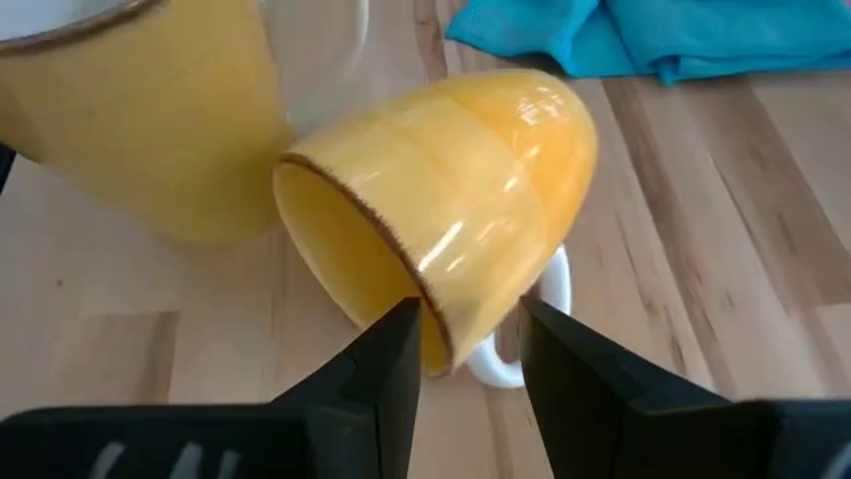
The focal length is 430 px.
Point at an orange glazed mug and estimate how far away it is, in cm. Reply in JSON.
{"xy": [430, 193], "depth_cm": 11.0}
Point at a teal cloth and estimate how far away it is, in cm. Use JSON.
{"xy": [672, 39], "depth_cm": 24.2}
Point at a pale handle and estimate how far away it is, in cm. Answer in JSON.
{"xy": [497, 373], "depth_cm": 16.5}
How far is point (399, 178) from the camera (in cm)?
10.9
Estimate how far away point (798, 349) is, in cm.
18.3
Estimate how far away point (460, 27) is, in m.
0.261
